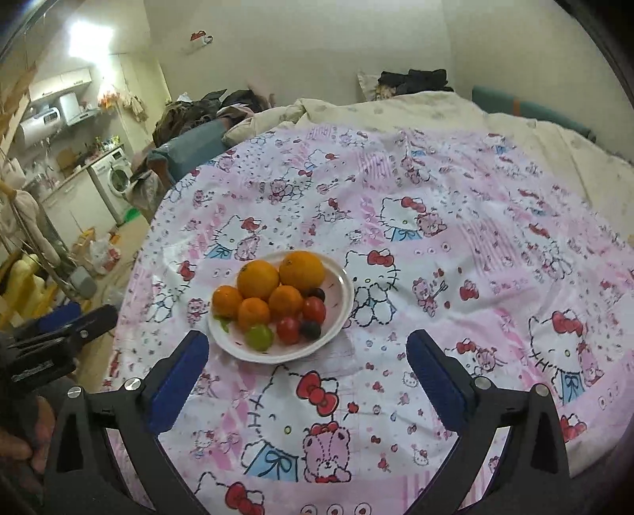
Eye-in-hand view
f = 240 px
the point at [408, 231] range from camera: 0.38 m.
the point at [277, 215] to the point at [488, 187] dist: 0.47 m.
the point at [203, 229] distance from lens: 0.47 m.
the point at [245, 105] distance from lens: 1.02 m.
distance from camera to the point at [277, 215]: 0.49 m.
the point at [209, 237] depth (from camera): 0.46 m.
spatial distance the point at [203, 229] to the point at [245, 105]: 0.91 m.
